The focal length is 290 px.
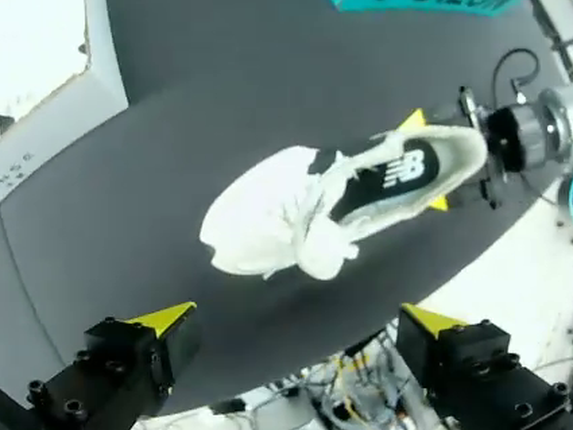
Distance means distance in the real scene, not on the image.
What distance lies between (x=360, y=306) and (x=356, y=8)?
395 mm

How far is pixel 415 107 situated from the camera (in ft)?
1.084

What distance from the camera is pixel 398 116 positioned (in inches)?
12.86

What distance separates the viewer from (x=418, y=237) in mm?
337

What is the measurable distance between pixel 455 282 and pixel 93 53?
5.105 ft

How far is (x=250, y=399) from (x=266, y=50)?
45.96 inches

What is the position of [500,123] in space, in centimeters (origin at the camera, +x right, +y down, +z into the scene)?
(21.3, -9.0, 21.4)

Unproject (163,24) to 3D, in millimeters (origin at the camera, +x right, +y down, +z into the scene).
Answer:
(-158, -234, 274)

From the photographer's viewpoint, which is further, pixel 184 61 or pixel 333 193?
pixel 184 61

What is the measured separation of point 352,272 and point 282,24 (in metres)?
0.318

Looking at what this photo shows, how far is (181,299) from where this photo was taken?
0.294 meters

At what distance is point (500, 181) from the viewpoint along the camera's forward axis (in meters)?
0.249

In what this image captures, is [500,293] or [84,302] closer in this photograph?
[84,302]

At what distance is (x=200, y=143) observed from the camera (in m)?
0.290

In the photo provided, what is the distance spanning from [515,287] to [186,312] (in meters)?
1.988

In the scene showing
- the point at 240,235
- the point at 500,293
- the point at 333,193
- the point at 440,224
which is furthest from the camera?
the point at 500,293

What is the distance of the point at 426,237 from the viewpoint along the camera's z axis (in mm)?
340

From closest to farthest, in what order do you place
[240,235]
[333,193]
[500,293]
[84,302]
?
1. [333,193]
2. [240,235]
3. [84,302]
4. [500,293]

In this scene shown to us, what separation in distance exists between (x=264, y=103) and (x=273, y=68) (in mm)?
46

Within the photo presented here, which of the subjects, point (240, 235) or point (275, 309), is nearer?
point (240, 235)

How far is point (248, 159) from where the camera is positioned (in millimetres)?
299

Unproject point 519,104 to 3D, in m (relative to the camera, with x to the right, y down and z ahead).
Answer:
(0.223, -0.104, 0.190)

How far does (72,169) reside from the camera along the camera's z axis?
265mm
